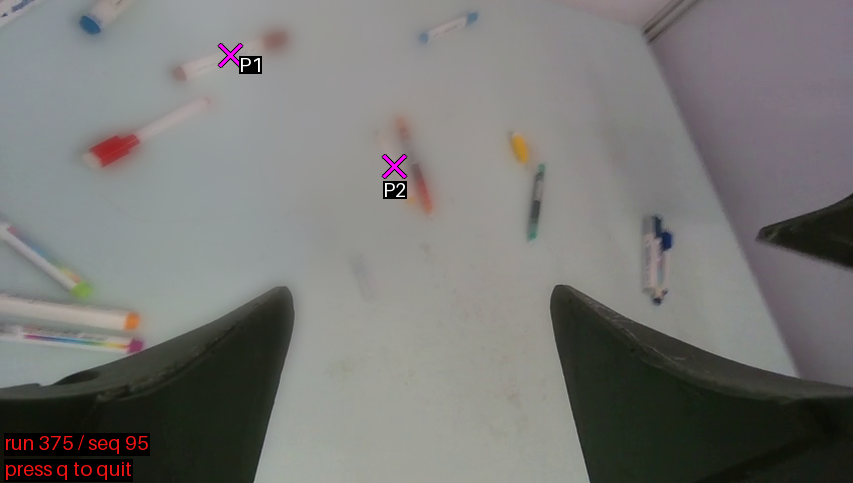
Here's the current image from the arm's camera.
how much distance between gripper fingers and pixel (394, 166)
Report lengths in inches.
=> 12.6
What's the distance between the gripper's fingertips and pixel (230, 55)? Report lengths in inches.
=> 14.7
